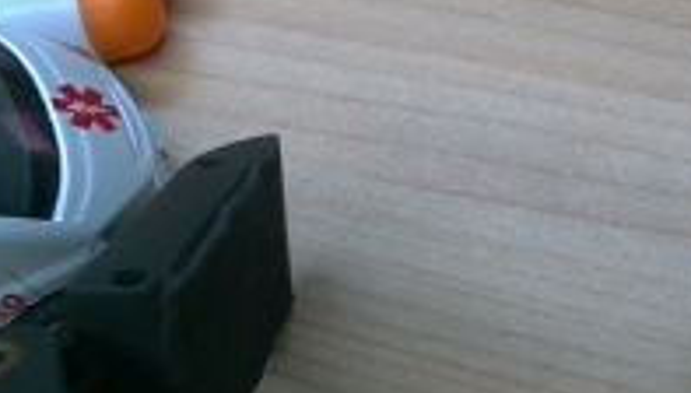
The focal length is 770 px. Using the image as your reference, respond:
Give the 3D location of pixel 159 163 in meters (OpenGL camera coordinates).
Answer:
(-0.025, 0.005, -0.113)

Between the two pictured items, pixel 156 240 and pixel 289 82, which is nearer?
pixel 156 240

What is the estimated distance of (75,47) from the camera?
121 mm

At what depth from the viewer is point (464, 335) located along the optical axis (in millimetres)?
103

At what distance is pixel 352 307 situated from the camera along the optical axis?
10.7 centimetres

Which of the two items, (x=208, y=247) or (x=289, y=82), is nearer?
(x=208, y=247)

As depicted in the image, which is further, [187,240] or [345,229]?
[345,229]

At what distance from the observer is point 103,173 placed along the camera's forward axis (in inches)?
4.17

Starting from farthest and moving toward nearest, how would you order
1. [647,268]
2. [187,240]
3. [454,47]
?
[454,47]
[647,268]
[187,240]

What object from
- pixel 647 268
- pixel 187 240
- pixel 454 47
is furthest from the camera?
pixel 454 47

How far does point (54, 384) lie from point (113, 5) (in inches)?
2.86

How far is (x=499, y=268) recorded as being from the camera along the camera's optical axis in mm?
106

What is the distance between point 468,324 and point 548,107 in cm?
3.7

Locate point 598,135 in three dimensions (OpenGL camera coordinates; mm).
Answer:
(39, 9, -112)

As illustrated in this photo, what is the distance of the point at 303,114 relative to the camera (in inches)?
4.78

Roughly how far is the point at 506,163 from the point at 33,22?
7.3 centimetres

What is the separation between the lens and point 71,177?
0.338 feet

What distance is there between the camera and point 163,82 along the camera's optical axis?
128 mm

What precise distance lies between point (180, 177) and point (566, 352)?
2.12 inches

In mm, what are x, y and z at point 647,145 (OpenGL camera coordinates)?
(46, 8, -110)

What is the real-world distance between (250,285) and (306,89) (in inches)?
1.96

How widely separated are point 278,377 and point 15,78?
0.171ft

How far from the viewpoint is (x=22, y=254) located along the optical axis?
0.322ft
